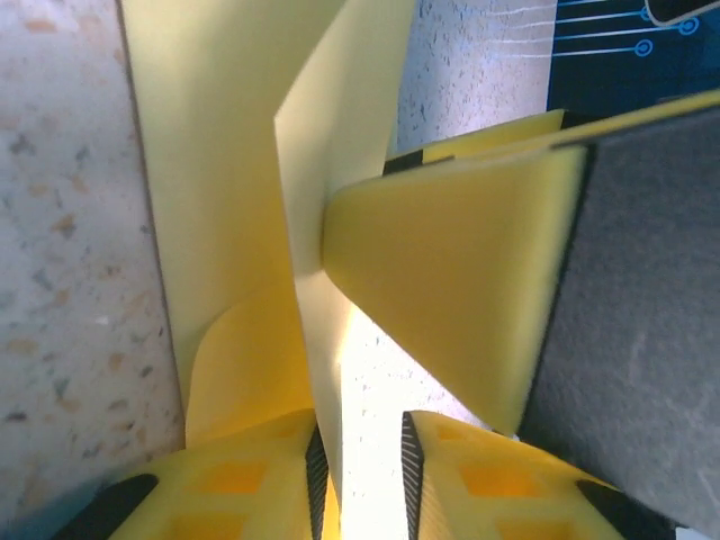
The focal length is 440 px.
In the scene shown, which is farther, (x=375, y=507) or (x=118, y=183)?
(x=375, y=507)

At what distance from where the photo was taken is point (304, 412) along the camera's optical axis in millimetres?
86

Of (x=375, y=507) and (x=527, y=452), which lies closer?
(x=527, y=452)

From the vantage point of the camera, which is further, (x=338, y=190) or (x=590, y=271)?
(x=338, y=190)

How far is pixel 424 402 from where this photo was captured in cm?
20.8

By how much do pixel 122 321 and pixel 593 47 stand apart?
0.620m

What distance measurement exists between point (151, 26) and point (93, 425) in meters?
0.057

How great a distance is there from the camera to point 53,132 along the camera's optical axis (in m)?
0.052

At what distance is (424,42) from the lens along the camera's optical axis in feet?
0.497

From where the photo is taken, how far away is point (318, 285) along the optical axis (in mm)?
78

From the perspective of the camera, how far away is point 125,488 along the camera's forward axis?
0.061 m

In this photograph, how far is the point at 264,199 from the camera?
84 mm

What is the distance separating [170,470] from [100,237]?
3.6 centimetres

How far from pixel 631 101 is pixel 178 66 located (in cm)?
59.8

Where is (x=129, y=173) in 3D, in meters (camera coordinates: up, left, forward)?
(0.014, 0.033, 0.062)

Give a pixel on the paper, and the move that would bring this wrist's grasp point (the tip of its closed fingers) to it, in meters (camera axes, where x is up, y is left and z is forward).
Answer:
(231,169), offset (0.052, 0.024, -0.016)

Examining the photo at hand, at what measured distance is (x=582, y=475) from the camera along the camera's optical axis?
6.4cm

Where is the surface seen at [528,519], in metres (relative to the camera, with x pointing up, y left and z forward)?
(-0.033, -0.022, 0.057)
